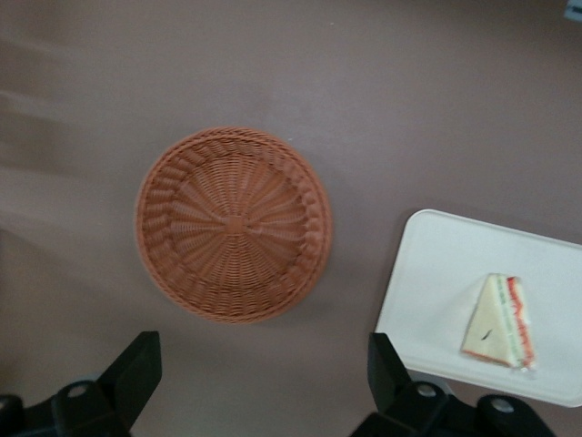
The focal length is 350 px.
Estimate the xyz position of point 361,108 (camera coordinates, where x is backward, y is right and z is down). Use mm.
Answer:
(-545, 105, -177)

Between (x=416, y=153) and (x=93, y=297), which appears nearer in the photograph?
(x=416, y=153)

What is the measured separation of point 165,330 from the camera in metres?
0.603

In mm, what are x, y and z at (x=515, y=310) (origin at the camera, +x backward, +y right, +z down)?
(-541, 342, 135)

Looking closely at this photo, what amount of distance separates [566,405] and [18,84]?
104.1 cm

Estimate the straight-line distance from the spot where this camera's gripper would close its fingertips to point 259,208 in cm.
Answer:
40.2

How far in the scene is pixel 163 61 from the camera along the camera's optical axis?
54.6cm

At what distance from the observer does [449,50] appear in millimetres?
529

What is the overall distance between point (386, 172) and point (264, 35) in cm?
28.1

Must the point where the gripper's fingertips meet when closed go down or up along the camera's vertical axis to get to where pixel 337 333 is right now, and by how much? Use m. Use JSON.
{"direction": "down", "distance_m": 0.133}

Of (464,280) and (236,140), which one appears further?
(464,280)

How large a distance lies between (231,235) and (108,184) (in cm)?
22.0

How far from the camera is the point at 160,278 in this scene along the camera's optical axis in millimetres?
536

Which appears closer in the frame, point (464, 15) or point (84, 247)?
point (464, 15)

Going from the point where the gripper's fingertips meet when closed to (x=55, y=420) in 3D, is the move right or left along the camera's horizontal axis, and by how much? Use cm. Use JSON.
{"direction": "left", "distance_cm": 5.1}

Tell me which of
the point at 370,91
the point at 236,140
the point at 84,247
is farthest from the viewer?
the point at 84,247

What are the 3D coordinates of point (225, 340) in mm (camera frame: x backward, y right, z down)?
(-601, -115, 201)

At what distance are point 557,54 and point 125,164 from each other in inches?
27.04

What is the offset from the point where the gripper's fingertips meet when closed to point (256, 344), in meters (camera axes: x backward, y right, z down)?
(-0.437, -0.050, 0.154)

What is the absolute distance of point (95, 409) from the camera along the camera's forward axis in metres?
0.095

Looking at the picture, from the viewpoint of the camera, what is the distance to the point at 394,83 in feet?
1.766

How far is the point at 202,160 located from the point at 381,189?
284mm

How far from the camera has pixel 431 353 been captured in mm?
590

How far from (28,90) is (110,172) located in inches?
7.04

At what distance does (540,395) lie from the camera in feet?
1.943

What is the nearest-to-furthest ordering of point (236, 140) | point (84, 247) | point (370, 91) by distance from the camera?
point (236, 140)
point (370, 91)
point (84, 247)

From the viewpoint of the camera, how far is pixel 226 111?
0.552 metres
